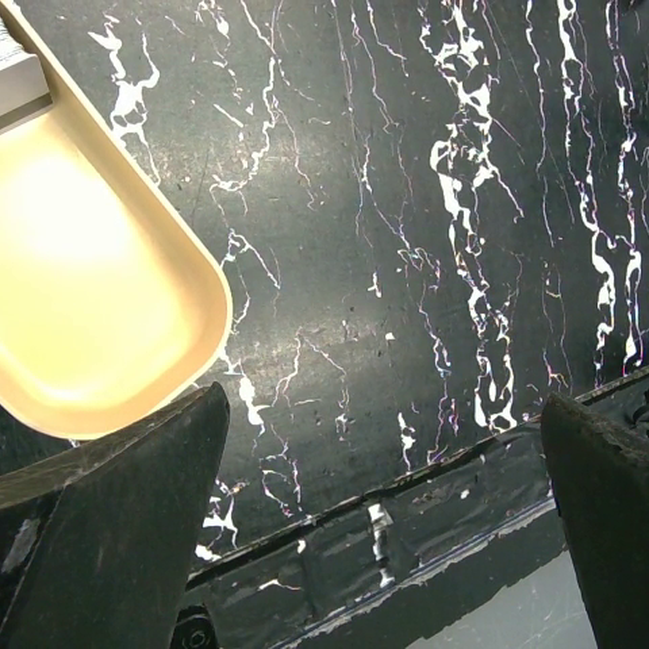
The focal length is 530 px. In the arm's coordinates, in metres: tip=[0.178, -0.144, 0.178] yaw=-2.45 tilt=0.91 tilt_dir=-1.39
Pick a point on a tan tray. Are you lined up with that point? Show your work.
Tan tray: pixel (98, 310)
Where the gripper would land if lowered straight down: (223, 334)
Offset right in the image ≈ -0.060 m
Offset up in the image ≈ 0.016 m
Image right, in the arm's axes = (cos(yaw), sin(yaw)) = (cos(-2.45), sin(-2.45)) = (-0.770, -0.638)
Image up, in the arm's axes = (-sin(yaw), cos(yaw)) = (0.638, -0.770)
Move = offset right × image right + offset up × image up = -0.060 × (-0.770, -0.638) + 0.016 × (0.638, -0.770) = (0.056, 0.026) m
New position = tip + move = (0.178, -0.144) + (0.056, 0.026) = (0.234, -0.118) m
Distance to move = √(0.056² + 0.026²) = 0.062 m
Lined up (within 0.02 m)? 0.062 ≥ 0.02, so no
